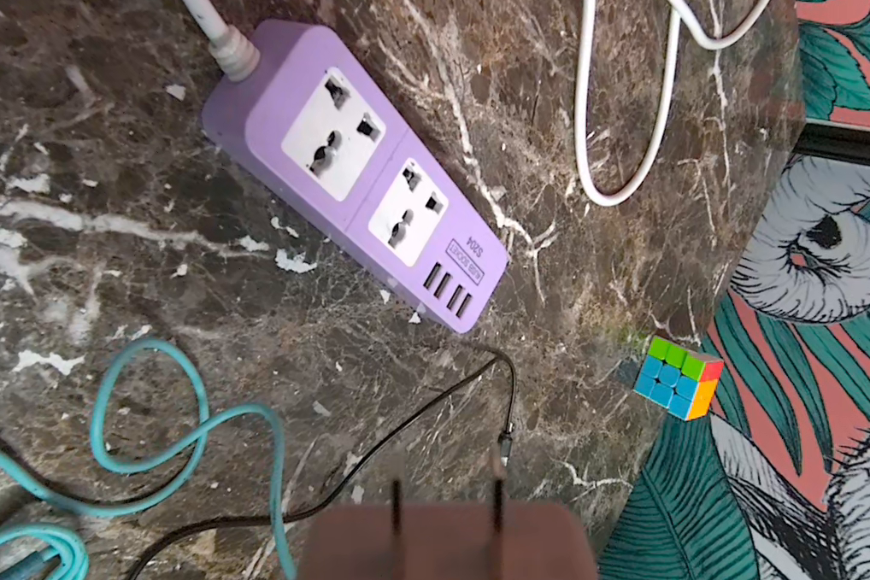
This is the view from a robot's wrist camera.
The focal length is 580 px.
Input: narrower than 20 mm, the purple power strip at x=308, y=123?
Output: no
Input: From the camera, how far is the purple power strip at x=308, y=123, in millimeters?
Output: 199
